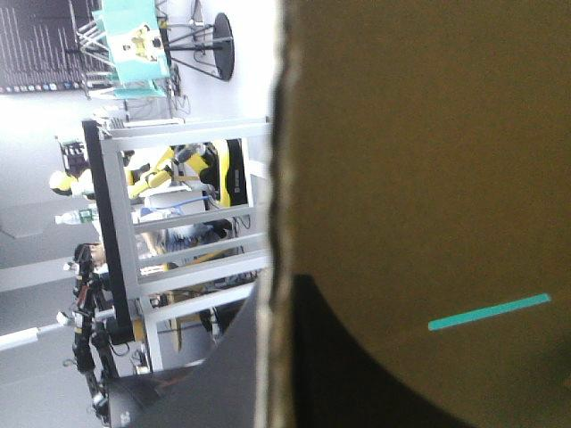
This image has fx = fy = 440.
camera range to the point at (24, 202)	14.6 ft
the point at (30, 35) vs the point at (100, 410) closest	The point at (100, 410)
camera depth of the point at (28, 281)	13.9 ft
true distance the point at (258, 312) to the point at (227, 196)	11.4 ft
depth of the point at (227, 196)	11.6 ft
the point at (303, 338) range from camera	0.3 ft
